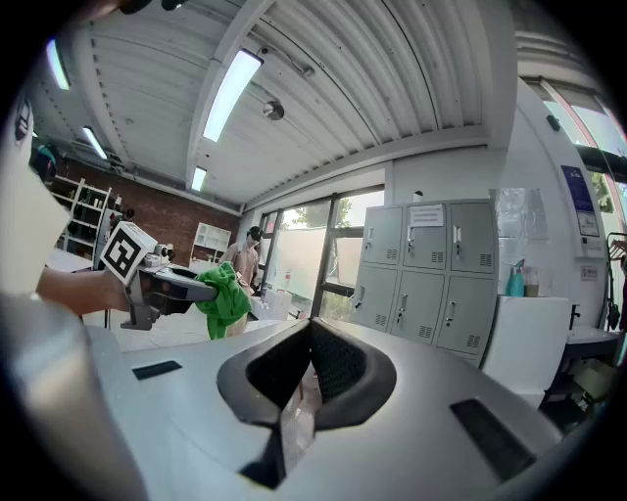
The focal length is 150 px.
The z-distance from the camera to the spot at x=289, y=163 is 2.282 meters.
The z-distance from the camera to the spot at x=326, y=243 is 2.294 meters.
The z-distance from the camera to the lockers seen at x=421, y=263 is 0.801 meters.
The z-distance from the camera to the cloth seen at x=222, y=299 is 0.216 meters.
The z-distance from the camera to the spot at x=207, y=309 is 0.211 meters.
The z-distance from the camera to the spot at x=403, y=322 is 0.792 meters.
